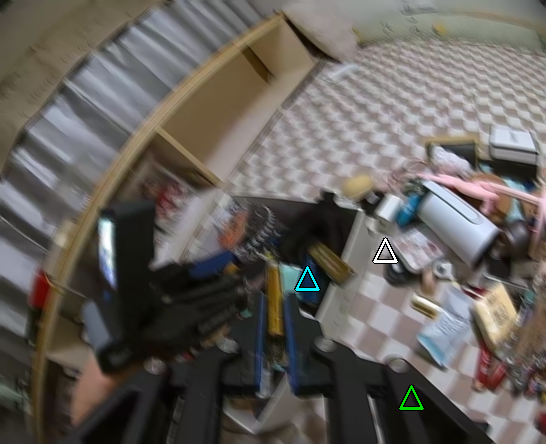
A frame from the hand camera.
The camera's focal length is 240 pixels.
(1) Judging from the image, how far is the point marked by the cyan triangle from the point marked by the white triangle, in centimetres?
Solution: 16.4 cm
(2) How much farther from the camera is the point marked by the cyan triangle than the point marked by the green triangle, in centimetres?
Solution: 22.9 cm
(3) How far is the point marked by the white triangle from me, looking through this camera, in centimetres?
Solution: 35.0 cm
